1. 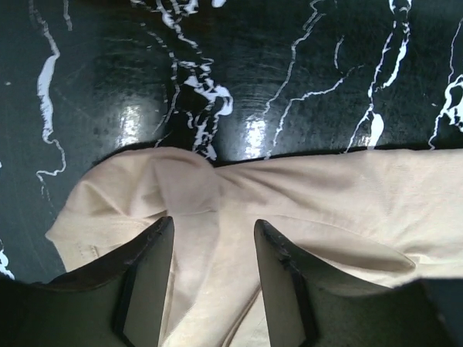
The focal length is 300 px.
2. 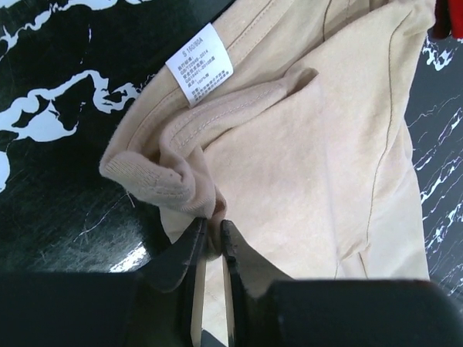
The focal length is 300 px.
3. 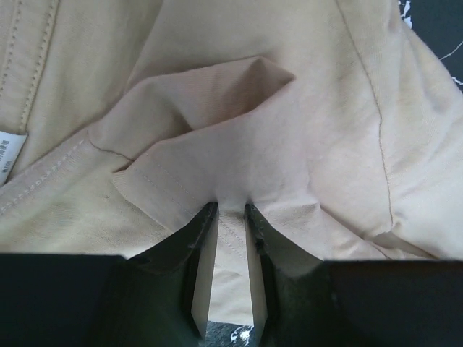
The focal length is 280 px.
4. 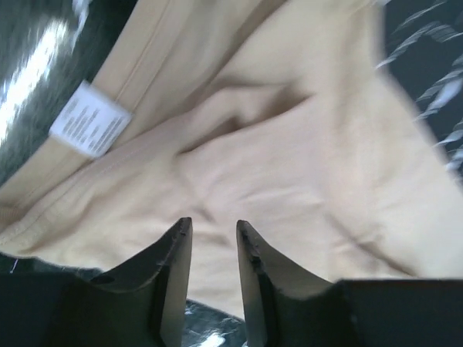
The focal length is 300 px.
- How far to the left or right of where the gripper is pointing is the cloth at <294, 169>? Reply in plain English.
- 2 in to the right to line up with the cloth at <294, 169>.
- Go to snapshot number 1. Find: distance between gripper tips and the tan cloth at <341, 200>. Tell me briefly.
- 4 in from the fingertips.
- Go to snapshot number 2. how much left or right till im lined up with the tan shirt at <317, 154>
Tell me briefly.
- Probably 3 in to the right.
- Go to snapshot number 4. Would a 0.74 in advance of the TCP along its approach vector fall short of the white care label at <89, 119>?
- yes
